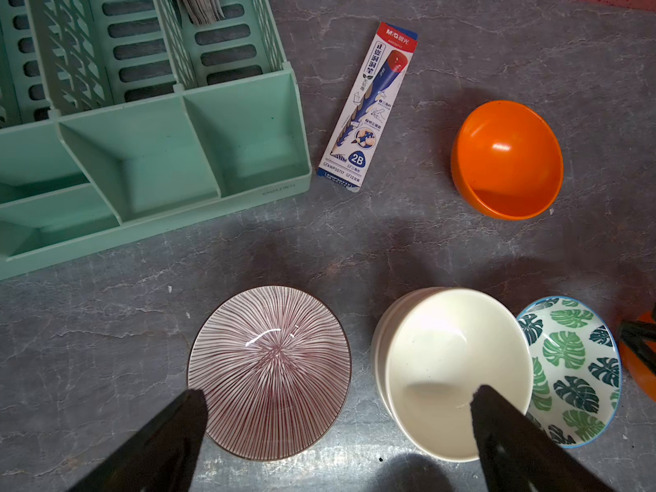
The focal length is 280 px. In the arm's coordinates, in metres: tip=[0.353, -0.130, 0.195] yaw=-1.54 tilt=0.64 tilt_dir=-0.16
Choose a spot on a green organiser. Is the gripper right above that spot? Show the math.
Green organiser: pixel (82, 168)
Where the gripper would land: (313, 335)
Error right in the image ≈ -0.167 m
Error up in the image ≈ 0.115 m
Image right, in the arm's axes = (cos(yaw), sin(yaw)) = (cos(-1.54), sin(-1.54)) = (0.031, -1.000)
Image up, in the arm's axes = (-sin(yaw), cos(yaw)) = (1.000, 0.031)
Move = error right · image right + error up · image up = -0.167 · (0.031, -1.000) + 0.115 · (1.000, 0.031) = (0.110, 0.171) m
Goal = tip + move = (0.353, -0.130) + (0.110, 0.171) = (0.463, 0.041) m
Distance to move = √(0.110² + 0.171²) = 0.203 m
Lined up (within 0.02 m)? 0.203 ≥ 0.02, so no
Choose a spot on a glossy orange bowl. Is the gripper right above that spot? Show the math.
Glossy orange bowl: pixel (508, 166)
Where the gripper would land: (313, 335)
Error right in the image ≈ 0.213 m
Error up in the image ≈ 0.162 m
Image right, in the arm's axes = (cos(yaw), sin(yaw)) = (cos(-1.54), sin(-1.54)) = (0.031, -1.000)
Image up, in the arm's axes = (-sin(yaw), cos(yaw)) = (1.000, 0.031)
Move = error right · image right + error up · image up = 0.213 · (0.031, -1.000) + 0.162 · (1.000, 0.031) = (0.169, -0.208) m
Goal = tip + move = (0.353, -0.130) + (0.169, -0.208) = (0.522, -0.338) m
Distance to move = √(0.169² + (-0.208)²) = 0.268 m
Lined up (within 0.02 m)? 0.268 ≥ 0.02, so no
